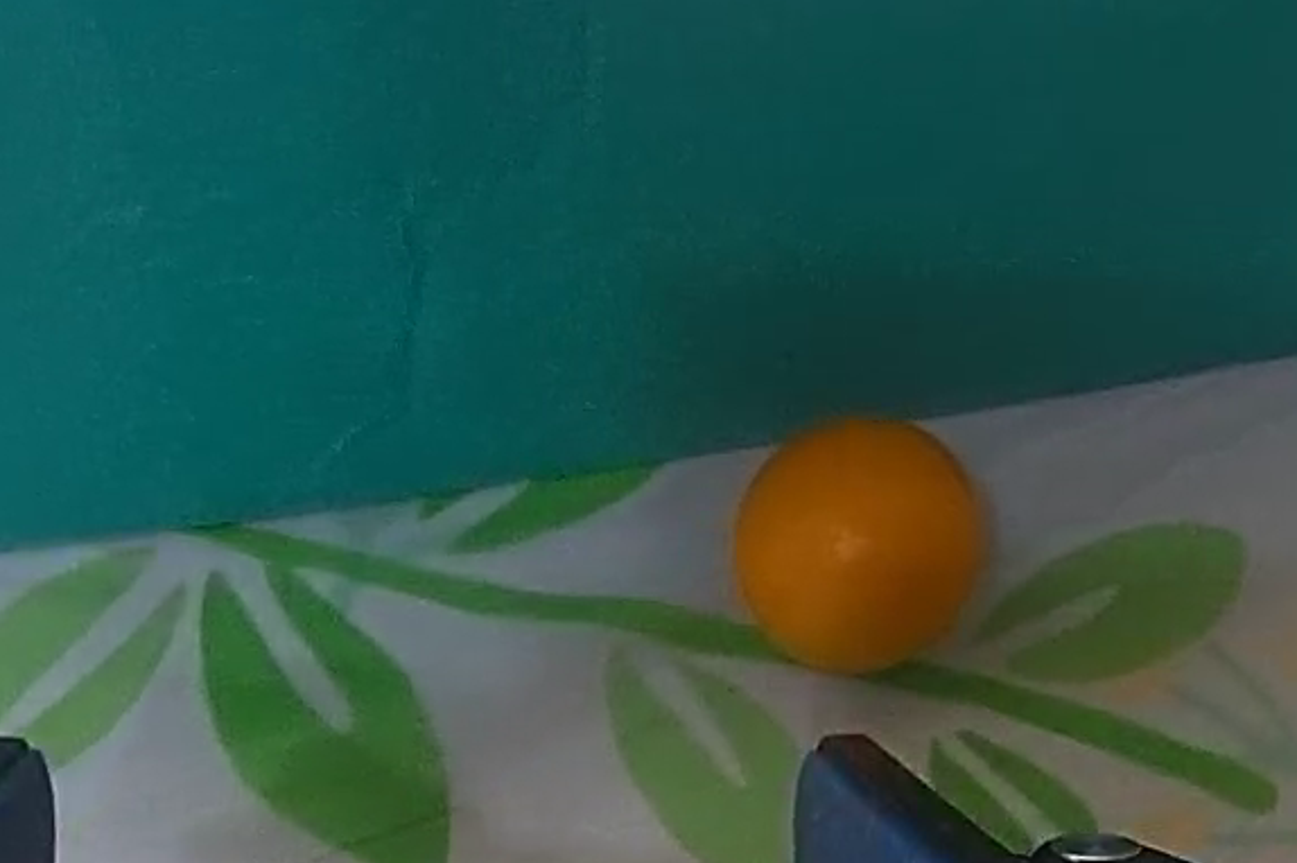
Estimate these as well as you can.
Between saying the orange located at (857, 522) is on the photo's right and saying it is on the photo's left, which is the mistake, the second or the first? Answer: The second.
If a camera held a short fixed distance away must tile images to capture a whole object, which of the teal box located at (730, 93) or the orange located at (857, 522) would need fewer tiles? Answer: The orange.
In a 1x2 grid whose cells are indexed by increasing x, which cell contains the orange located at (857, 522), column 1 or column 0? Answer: Column 1.
